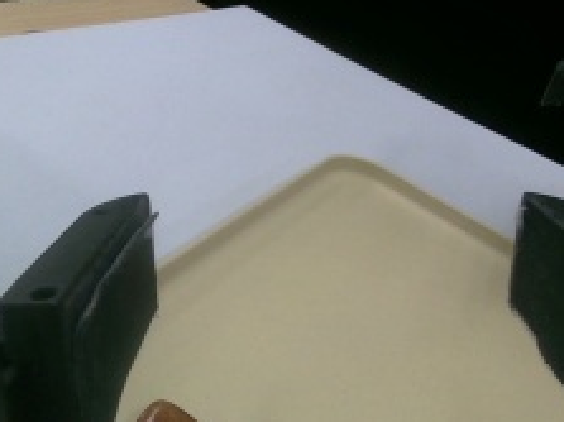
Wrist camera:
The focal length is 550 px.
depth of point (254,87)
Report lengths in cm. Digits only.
45.3

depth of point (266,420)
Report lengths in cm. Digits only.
20.5

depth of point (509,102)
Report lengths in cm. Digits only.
114.0

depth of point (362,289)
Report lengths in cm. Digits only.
28.5

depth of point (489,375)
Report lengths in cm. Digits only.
26.6

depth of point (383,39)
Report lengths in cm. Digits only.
124.1

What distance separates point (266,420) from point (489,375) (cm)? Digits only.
12.2

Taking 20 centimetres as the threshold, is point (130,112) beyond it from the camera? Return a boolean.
True

